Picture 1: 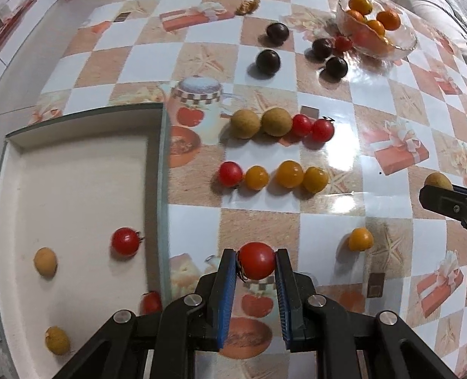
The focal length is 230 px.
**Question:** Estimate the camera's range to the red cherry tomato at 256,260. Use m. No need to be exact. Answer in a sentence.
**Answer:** The red cherry tomato at 256,260 has a depth from the camera of 0.11m.

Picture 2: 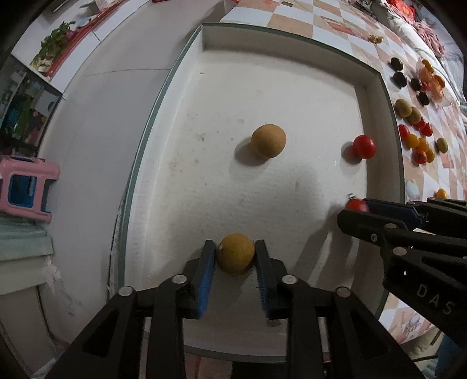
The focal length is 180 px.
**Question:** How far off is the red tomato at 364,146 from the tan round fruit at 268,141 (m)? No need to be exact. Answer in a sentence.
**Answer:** Going straight from the tan round fruit at 268,141 to the red tomato at 364,146 covers 0.09m.

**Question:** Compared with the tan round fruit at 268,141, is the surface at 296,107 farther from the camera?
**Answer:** Yes.

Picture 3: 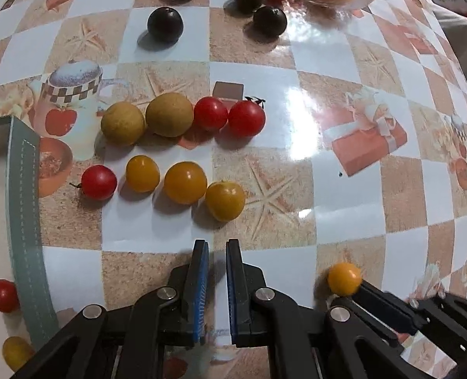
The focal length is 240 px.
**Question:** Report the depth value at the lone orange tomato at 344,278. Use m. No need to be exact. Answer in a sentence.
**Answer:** The distance from the camera to the lone orange tomato at 344,278 comes out to 0.13m.

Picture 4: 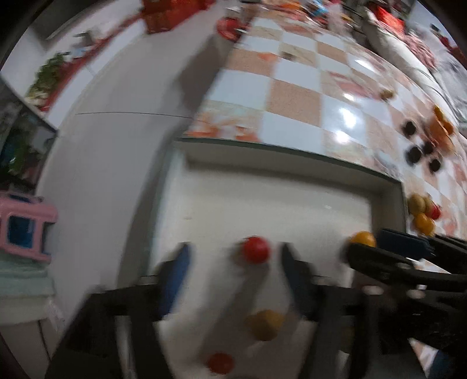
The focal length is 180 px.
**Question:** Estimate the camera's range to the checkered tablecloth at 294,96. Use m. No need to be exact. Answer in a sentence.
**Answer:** In this image, the depth of the checkered tablecloth at 294,96 is roughly 0.18m.

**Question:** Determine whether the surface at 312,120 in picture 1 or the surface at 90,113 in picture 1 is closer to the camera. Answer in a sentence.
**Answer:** From the camera's viewpoint, the closer of the surface at 312,120 in picture 1 and the surface at 90,113 in picture 1 is the surface at 90,113 in picture 1.

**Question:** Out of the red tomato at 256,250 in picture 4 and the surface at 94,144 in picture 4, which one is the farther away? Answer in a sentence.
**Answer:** From the camera's viewpoint, the farther of the red tomato at 256,250 in picture 4 and the surface at 94,144 in picture 4 is the surface at 94,144 in picture 4.

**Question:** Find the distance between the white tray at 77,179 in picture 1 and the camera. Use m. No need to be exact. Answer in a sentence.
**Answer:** Along the camera's viewing axis, the white tray at 77,179 in picture 1 is 0.19m out.

